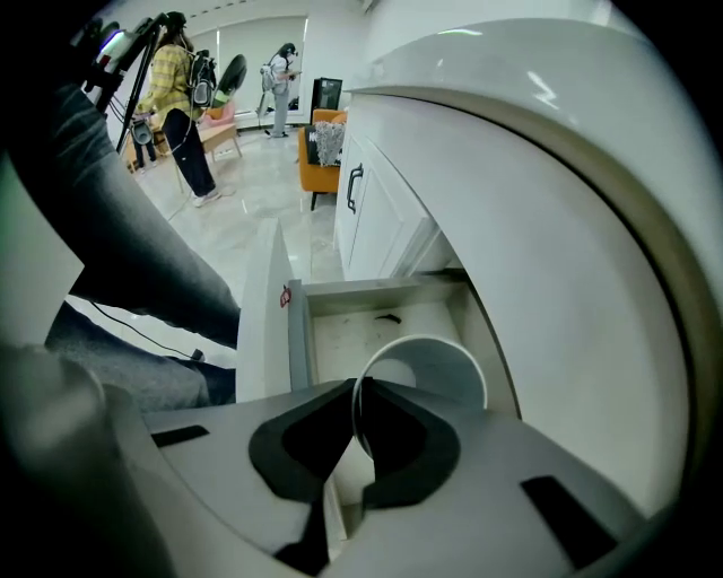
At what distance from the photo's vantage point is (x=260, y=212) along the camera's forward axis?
40.01 inches

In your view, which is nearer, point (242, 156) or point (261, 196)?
point (261, 196)

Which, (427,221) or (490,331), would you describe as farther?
(490,331)

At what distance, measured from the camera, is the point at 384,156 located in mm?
227

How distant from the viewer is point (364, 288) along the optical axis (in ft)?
0.60

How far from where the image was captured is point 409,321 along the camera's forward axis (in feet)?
0.77

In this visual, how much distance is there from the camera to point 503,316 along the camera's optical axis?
87mm

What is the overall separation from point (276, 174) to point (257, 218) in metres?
0.72

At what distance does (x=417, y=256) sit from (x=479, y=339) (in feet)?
0.47

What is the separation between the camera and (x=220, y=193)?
107.1 centimetres

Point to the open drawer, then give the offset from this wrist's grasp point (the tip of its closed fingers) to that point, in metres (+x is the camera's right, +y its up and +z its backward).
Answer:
(379, 321), offset (0.029, 0.016, -0.123)

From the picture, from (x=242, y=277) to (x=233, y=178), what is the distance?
1.29 m

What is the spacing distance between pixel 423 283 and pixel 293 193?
140.7 cm

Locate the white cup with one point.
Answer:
[435, 367]

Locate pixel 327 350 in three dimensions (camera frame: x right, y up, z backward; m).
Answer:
(-0.045, -0.070, -0.201)

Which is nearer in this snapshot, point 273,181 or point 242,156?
point 273,181

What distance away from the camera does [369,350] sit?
21.0 centimetres

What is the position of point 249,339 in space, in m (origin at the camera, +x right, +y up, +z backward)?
(-0.058, -0.023, -0.075)

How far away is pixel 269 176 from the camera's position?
1.27 m
